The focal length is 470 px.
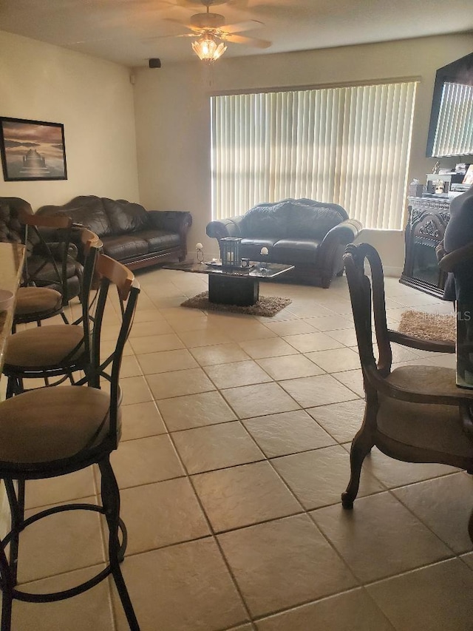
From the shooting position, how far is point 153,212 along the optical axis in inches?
278

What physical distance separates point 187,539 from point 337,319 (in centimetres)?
301

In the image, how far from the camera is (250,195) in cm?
693

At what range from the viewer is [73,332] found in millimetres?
1966

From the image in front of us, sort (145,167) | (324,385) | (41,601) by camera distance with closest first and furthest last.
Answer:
(41,601), (324,385), (145,167)

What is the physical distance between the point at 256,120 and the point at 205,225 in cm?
167

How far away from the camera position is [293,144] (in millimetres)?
6461

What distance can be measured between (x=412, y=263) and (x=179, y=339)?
10.8 feet

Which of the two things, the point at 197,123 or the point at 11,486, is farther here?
the point at 197,123

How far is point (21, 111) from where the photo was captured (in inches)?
211

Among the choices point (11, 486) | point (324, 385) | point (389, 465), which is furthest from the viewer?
point (324, 385)

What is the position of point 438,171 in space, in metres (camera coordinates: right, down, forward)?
(2.35, -1.66, 5.43)

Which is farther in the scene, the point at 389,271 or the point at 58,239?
the point at 389,271

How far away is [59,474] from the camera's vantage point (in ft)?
3.92

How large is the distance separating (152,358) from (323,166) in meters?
4.22

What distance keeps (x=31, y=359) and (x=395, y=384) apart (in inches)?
54.1

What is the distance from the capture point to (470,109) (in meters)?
4.74

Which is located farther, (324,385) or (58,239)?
(58,239)

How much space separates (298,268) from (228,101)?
2.79m

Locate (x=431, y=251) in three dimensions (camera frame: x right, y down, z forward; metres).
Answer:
(2.21, -0.73, 5.30)

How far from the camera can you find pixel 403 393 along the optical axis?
5.11 feet

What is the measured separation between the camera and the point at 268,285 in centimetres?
581

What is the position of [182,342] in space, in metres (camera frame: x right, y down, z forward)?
(-0.42, 0.22, 3.71)
